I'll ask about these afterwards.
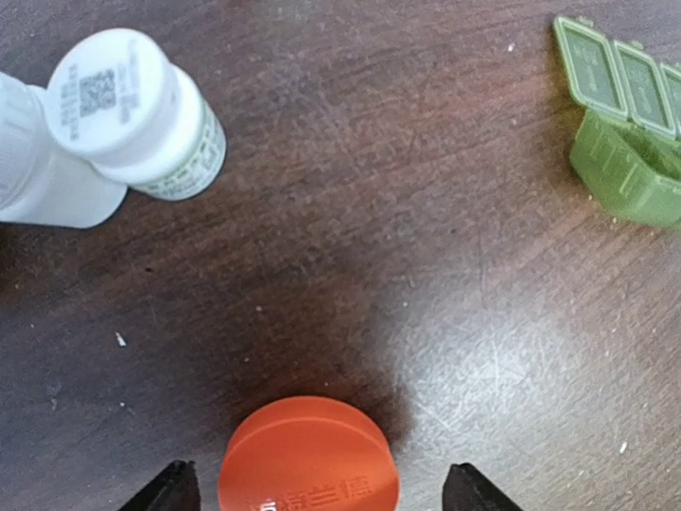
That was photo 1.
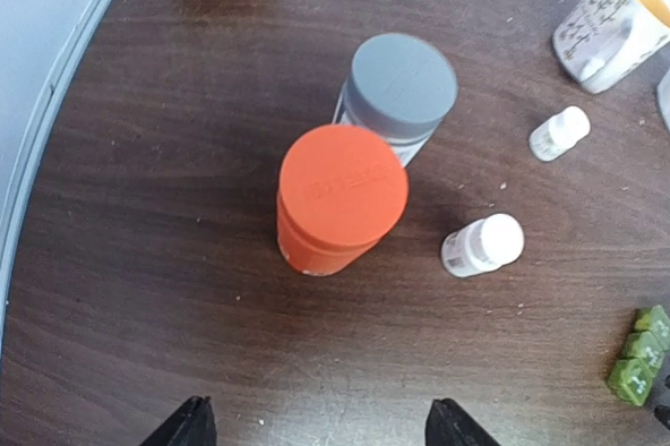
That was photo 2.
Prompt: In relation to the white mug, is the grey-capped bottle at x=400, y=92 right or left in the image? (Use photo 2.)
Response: Left.

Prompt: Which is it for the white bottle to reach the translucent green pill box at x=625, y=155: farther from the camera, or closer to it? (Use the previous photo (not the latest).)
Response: Farther.

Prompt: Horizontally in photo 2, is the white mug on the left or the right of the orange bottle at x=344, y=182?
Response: Right.

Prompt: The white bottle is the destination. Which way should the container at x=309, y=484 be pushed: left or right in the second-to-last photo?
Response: Left.

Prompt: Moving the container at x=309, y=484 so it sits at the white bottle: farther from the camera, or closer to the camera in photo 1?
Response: Closer.

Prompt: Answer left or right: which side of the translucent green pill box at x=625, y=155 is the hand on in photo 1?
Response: Left.

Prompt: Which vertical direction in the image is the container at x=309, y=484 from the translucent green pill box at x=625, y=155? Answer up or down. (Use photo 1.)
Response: Down.

